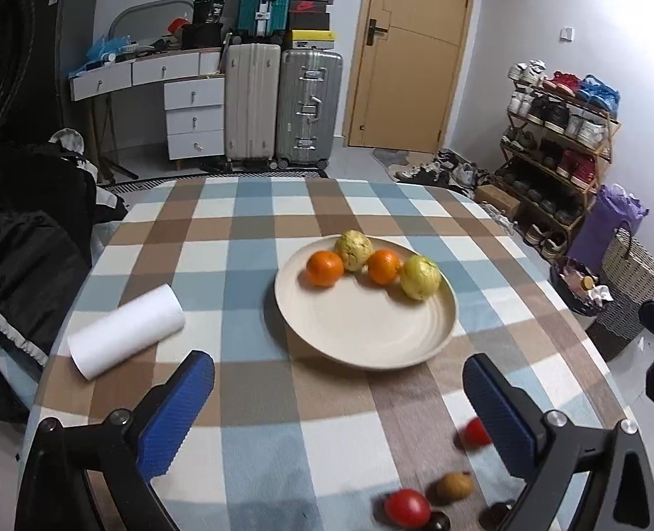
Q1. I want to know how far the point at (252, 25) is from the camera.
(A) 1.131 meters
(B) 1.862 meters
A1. (A) 1.131 meters

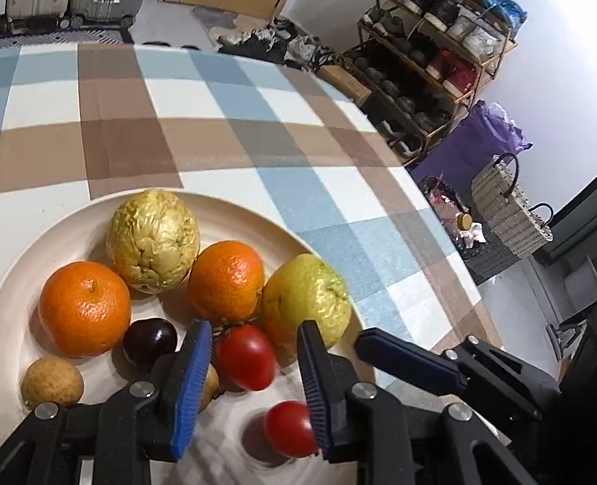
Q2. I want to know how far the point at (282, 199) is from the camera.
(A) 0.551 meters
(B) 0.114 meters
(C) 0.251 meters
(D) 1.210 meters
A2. (C) 0.251 meters

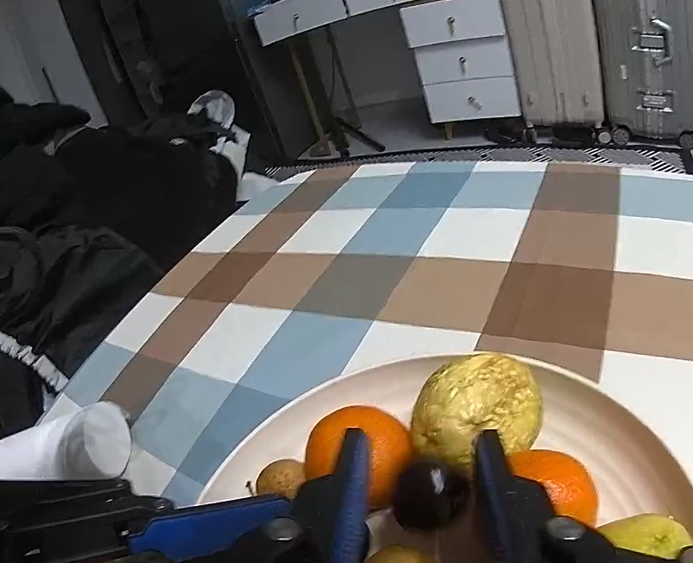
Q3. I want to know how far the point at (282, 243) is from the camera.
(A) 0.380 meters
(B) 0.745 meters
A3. (A) 0.380 meters

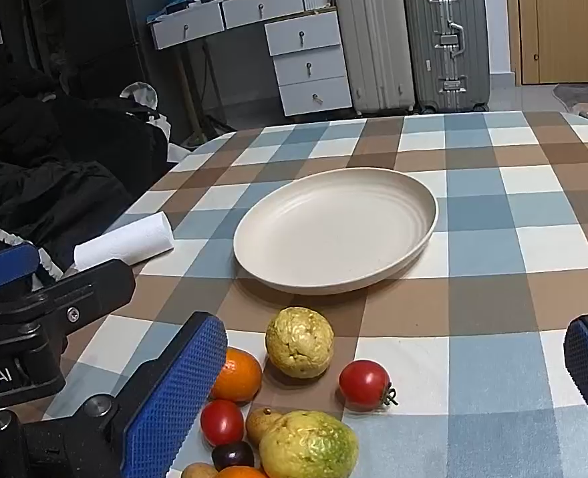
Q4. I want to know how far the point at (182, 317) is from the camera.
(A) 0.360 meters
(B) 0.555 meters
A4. (A) 0.360 meters

